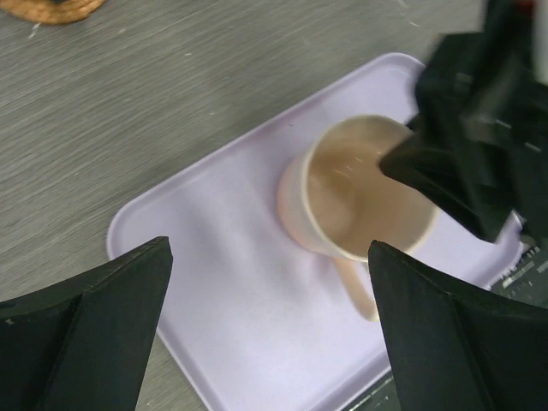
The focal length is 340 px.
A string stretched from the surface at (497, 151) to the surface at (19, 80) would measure 31 cm.
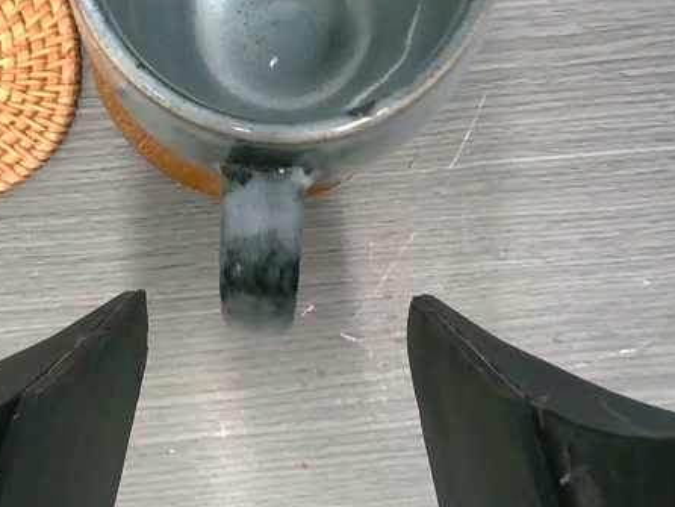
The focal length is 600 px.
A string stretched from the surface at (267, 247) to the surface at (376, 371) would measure 11 cm.
